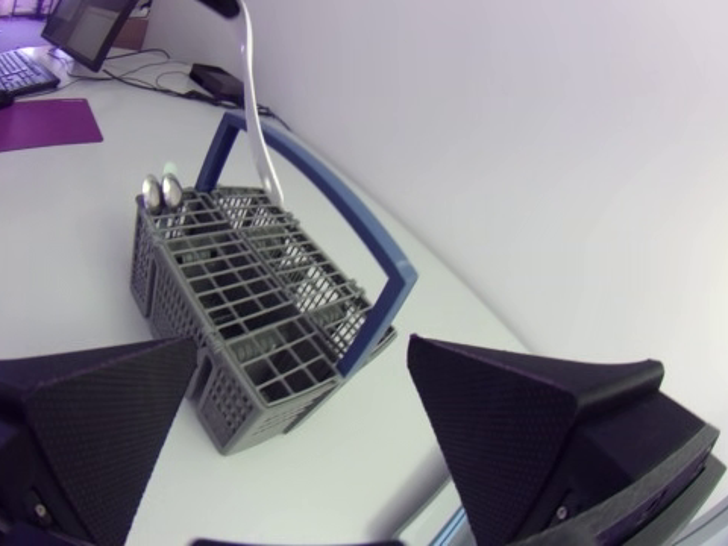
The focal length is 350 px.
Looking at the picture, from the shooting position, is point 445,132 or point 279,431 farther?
point 445,132

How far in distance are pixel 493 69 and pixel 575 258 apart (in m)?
0.414

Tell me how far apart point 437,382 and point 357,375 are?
32.4cm

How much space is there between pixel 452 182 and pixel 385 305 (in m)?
0.589

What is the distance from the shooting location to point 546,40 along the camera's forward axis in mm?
508

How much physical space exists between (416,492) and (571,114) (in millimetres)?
672

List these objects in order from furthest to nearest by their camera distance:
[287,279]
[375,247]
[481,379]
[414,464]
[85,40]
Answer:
[85,40]
[414,464]
[287,279]
[375,247]
[481,379]

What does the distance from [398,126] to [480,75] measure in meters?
0.233

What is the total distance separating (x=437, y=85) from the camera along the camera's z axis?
0.674 metres

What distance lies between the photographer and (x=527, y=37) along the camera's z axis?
52.9 centimetres

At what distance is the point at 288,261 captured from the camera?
291mm

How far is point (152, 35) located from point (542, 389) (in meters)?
2.260

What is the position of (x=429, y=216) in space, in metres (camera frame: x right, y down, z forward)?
(0.151, -0.126, 0.767)

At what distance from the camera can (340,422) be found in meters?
0.338

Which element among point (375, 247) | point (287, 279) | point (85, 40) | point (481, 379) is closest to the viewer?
point (481, 379)

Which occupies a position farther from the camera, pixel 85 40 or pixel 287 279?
pixel 85 40

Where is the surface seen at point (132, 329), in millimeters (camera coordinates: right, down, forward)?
(-223, 60, 280)

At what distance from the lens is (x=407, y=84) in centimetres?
71.2

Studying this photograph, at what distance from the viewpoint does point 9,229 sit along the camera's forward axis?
243 mm

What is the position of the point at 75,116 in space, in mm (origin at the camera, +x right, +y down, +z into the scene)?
(-571, -319, 460)

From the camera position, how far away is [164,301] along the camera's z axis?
0.250 m

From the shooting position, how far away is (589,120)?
516mm

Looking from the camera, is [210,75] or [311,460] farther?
[210,75]
